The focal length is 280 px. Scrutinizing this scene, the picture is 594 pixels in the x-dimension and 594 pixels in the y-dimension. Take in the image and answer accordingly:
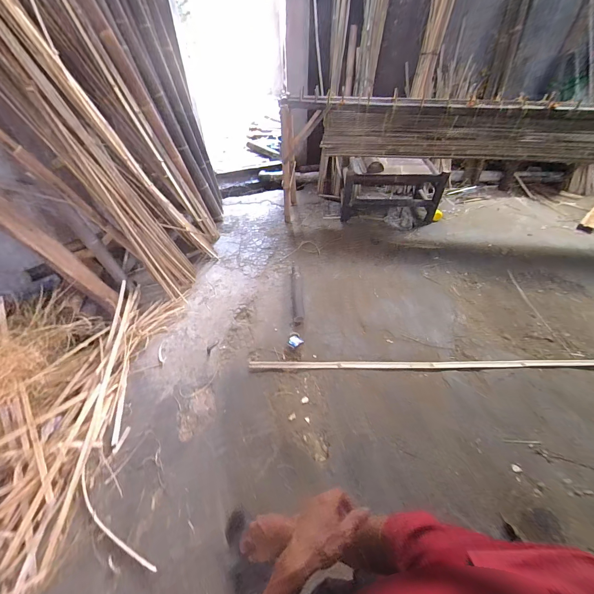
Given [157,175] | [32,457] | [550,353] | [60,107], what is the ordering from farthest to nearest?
[157,175], [550,353], [60,107], [32,457]

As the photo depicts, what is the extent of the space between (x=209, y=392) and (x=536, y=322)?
2023 millimetres

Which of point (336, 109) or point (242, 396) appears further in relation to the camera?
point (336, 109)

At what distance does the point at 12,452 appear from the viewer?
1.129 meters

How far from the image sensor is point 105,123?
151.3 centimetres

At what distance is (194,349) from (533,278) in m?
2.342

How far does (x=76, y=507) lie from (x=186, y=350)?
75.5 cm

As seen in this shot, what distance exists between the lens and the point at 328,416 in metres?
1.334

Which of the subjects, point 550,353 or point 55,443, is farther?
point 550,353

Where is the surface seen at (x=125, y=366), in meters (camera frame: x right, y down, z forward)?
(-0.894, 0.361, 1.468)

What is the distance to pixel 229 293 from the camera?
6.232ft

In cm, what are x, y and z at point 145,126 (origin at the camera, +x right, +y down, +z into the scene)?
(-97.3, -109.3, 179.9)

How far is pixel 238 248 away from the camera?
88.66 inches

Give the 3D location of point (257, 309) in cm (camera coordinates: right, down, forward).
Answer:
(-25.5, 8.0, 180.1)

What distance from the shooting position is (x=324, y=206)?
2.735m

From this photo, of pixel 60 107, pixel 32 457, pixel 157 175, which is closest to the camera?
pixel 32 457

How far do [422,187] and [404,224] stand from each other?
1.262 feet

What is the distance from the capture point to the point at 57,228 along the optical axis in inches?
66.37

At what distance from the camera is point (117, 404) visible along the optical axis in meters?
1.352

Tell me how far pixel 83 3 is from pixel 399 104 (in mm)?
1816

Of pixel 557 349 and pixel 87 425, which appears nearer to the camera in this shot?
pixel 87 425

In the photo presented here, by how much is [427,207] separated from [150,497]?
8.723ft

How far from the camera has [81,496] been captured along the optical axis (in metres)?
1.092
